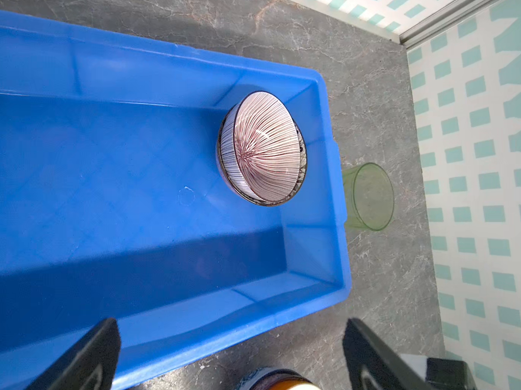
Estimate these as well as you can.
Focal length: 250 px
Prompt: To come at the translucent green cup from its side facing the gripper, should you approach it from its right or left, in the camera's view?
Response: left

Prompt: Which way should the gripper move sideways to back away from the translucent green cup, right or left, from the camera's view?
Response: left

